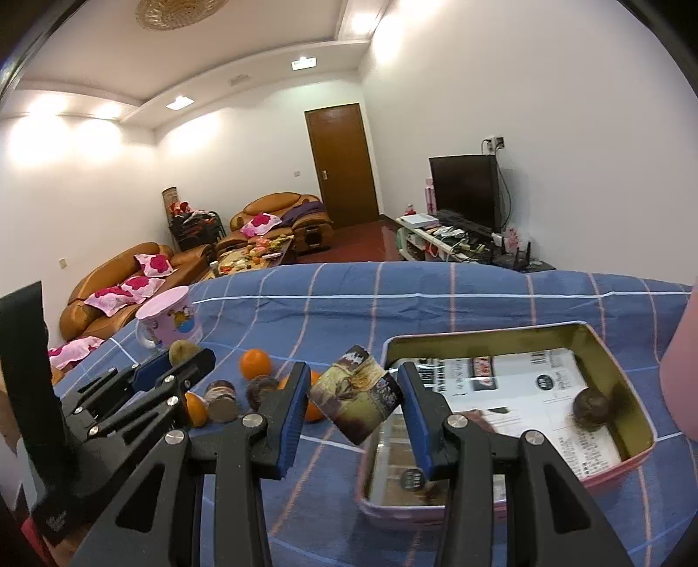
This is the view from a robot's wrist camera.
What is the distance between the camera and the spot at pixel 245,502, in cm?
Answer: 4.3 centimetres.
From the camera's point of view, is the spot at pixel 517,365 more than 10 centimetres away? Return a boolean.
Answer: True
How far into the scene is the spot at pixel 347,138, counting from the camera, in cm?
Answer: 373.9 centimetres.
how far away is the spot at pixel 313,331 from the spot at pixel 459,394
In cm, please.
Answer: 18.9 centimetres.
